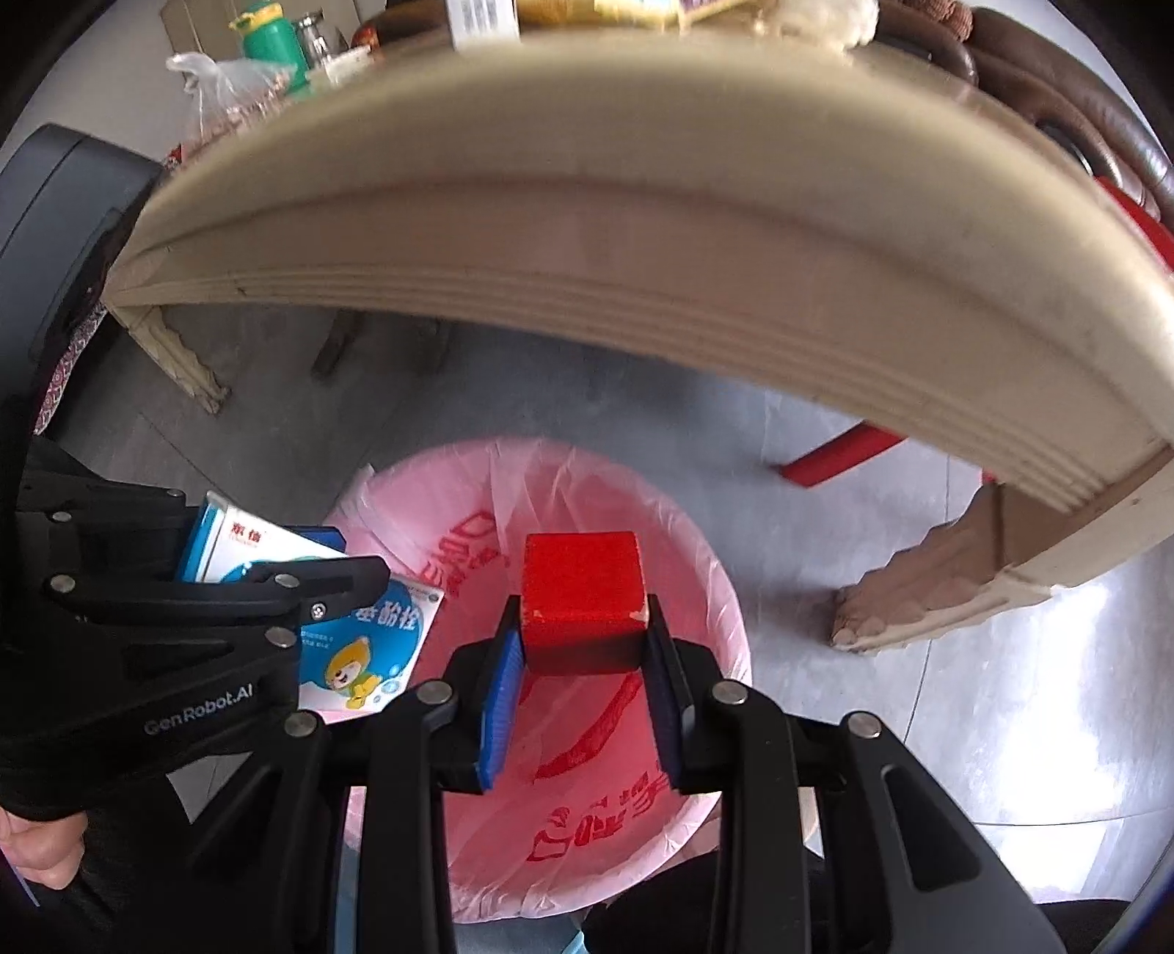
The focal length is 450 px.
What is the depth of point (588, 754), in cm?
35.6
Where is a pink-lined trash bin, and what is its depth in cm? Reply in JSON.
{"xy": [580, 816], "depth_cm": 23.3}
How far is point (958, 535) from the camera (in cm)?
22.8
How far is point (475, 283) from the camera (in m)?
0.160
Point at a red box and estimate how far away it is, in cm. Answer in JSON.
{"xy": [585, 601], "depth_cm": 10.4}
